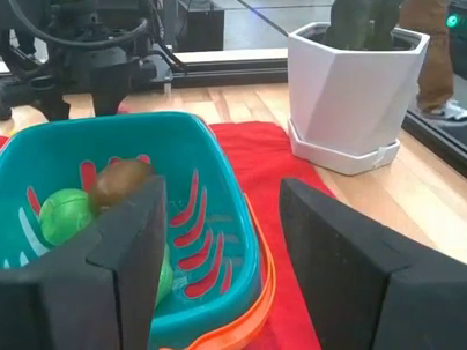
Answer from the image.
How far up or down in the gripper frame must the TCP shift to be aligned with the green ball at pixel [65, 216]? No need to be exact.
Answer:
Down by 108 mm
Based on this wrist cam shot, is the green ball at pixel [65, 216] left of where the TCP is now?
Answer:
Yep
How far to go forward till I'm level with the white hexagonal pot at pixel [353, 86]? No need to be exact.
Answer:
Around 270 mm
Looking at the gripper, is the white hexagonal pot off to its left or its right?
Answer:
Right
how far sideways is the small teal plastic basket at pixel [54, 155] from the tool tip
No need to be exact.
Answer:
Left by 131 mm
I need the approach-axis distance from the fingertips to the small teal plastic basket. No need to be exact.
Answer:
Around 219 mm
Suppose you drive the end effector forward by 270 mm. Would you still come up short of the green ball at pixel [65, 216]?
Answer:
Nope
